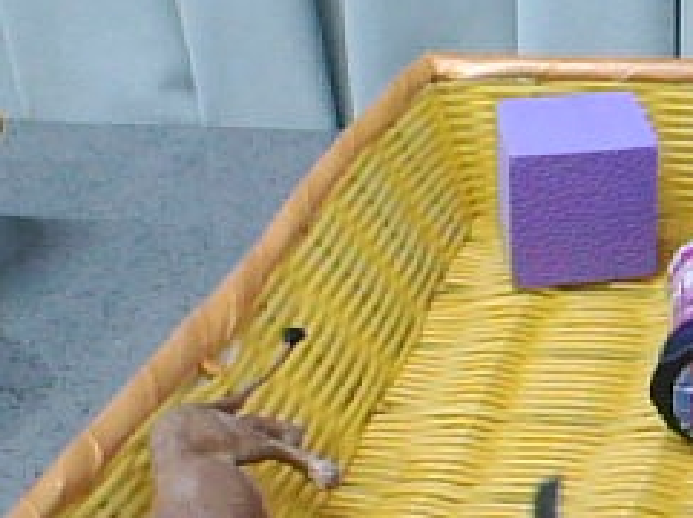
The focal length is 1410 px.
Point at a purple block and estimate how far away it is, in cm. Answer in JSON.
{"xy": [576, 151], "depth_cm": 54.8}
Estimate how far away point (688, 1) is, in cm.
72.7
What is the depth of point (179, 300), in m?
0.624
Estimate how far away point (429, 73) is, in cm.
62.9
